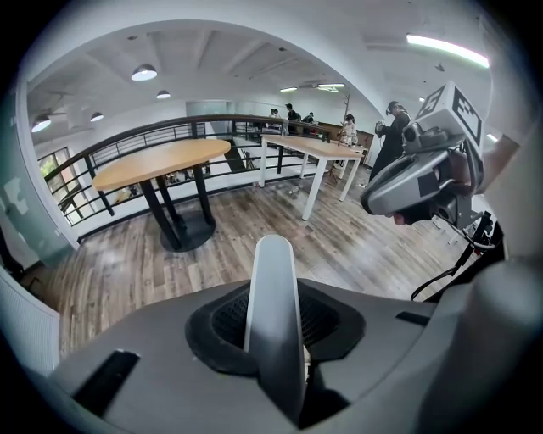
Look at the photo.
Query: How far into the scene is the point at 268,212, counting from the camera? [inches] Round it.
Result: about 58 in
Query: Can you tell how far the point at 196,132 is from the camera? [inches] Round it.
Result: about 46 in
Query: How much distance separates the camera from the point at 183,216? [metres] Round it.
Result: about 1.24 m
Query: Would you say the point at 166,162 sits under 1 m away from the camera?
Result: yes
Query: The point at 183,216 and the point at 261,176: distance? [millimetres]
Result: about 1171 mm
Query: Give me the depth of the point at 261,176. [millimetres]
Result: about 1842 mm
